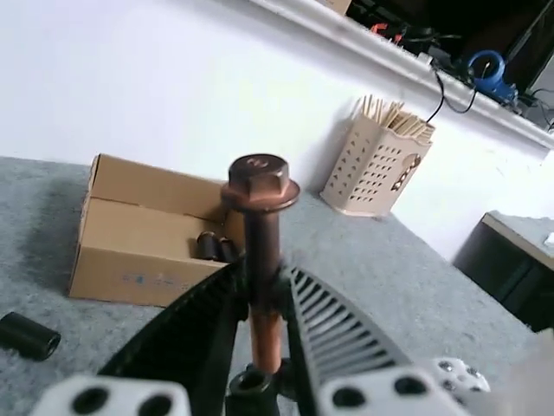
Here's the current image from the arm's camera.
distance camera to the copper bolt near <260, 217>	10.2 centimeters
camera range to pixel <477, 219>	103.6 centimeters
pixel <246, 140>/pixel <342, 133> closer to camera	pixel <246, 140>
